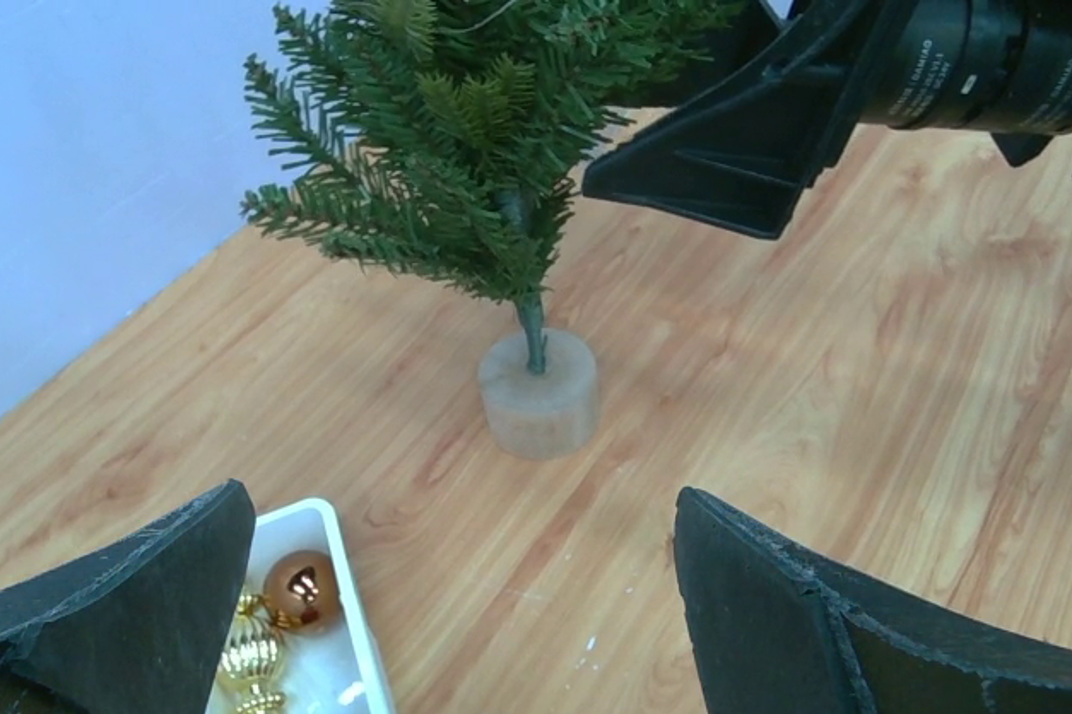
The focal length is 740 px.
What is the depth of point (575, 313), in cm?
56.3
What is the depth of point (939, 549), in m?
0.403
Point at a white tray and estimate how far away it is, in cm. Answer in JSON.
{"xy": [334, 682], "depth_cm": 40.9}
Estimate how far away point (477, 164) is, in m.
0.304
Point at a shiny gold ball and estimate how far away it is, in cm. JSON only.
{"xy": [300, 588], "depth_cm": 40.5}
